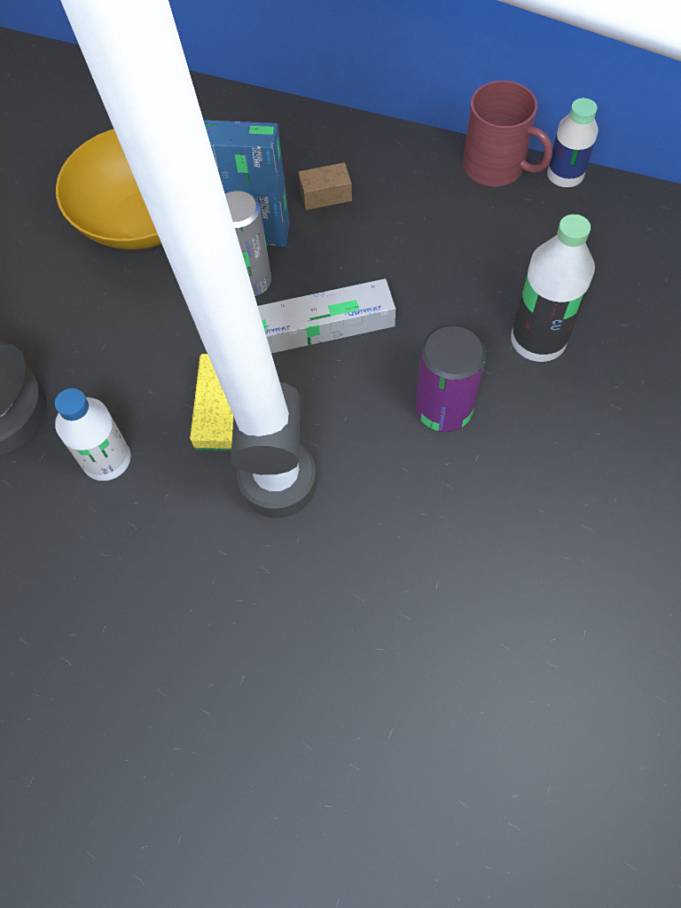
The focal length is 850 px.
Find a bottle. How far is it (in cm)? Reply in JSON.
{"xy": [91, 435], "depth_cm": 86.2}
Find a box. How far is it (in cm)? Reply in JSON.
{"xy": [328, 316], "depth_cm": 98.8}
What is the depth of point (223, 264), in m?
0.57
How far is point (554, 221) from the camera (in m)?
1.09
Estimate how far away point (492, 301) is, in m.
1.04
